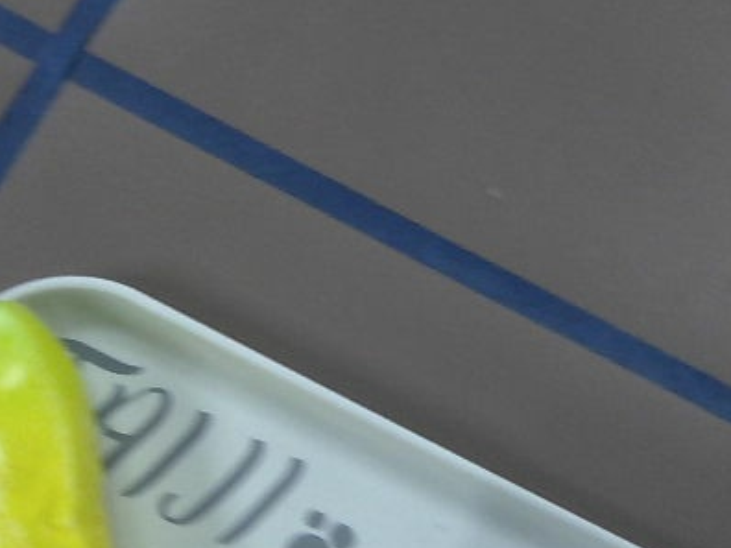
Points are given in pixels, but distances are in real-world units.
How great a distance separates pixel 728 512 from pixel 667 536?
0.065 feet

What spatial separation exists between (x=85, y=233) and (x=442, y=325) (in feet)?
0.33

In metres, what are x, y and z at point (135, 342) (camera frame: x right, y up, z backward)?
(-0.061, -0.018, -0.228)

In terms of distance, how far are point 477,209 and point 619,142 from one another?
0.05 metres

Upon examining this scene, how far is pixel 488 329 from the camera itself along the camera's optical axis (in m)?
0.24

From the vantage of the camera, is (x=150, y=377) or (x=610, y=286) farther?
(x=610, y=286)

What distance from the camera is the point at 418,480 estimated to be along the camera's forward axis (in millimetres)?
232

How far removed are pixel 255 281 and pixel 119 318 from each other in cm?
3.8

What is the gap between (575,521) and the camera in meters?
0.23

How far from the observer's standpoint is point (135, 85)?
24.2cm

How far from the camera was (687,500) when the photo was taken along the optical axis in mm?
244

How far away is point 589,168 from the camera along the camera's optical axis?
0.26m

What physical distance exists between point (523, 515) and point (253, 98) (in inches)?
5.44

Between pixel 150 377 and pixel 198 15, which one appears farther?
pixel 198 15

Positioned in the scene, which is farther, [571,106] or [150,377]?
[571,106]

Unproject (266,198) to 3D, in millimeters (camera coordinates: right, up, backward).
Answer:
(-28, 21, -242)

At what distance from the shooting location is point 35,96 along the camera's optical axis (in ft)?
0.78

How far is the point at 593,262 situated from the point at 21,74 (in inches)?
6.71

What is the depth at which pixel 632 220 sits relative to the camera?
25.5 cm

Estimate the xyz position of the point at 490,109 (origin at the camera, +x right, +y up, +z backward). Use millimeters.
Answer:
(37, 48, -255)

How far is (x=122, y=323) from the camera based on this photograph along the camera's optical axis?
226mm
